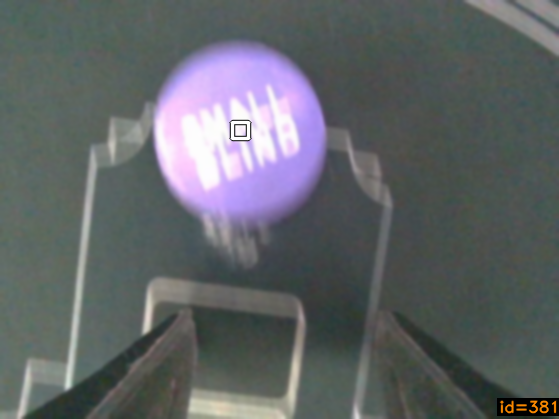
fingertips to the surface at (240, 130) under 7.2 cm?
Yes
